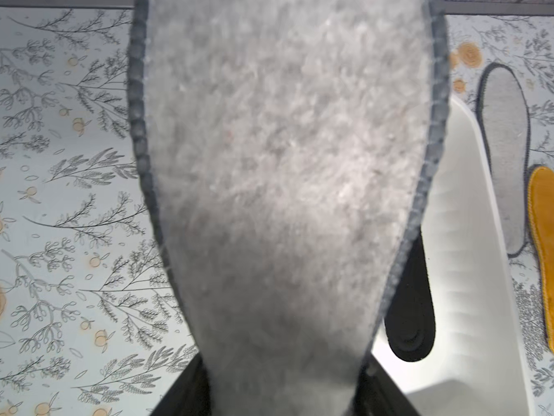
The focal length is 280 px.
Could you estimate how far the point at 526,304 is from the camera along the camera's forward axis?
0.36 meters

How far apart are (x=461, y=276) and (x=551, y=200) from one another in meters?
0.20

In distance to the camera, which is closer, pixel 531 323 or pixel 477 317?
pixel 477 317

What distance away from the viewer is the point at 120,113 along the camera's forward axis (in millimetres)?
302

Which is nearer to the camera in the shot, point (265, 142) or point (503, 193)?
point (265, 142)

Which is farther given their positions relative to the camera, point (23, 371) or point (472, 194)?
point (472, 194)

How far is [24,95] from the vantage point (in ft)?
0.94

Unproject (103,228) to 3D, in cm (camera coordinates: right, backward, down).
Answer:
(-17.4, -28.1, 1.9)

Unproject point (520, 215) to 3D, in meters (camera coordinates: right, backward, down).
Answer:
(0.327, -0.371, 0.009)

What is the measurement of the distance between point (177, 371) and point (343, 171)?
0.29m

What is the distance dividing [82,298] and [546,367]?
541mm

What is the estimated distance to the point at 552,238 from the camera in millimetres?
370

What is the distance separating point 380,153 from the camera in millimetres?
61

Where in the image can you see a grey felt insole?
[281, 174]

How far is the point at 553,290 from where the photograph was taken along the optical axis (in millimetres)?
359

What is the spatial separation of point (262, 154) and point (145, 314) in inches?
10.73

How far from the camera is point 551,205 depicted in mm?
380

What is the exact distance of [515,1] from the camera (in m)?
0.46
